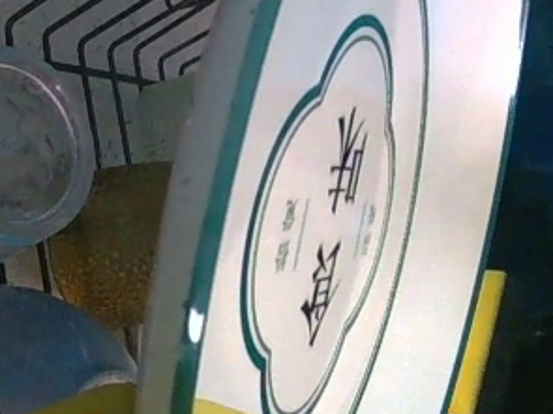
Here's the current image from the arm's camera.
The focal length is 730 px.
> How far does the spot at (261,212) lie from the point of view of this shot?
approximately 11.5cm
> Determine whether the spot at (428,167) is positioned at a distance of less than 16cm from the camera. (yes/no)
no
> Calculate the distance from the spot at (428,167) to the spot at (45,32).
approximately 23.2cm
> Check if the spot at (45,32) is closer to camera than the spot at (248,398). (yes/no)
no
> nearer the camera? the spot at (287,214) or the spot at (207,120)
the spot at (207,120)
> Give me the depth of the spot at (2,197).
approximately 18.6cm
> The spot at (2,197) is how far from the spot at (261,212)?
approximately 10.0cm
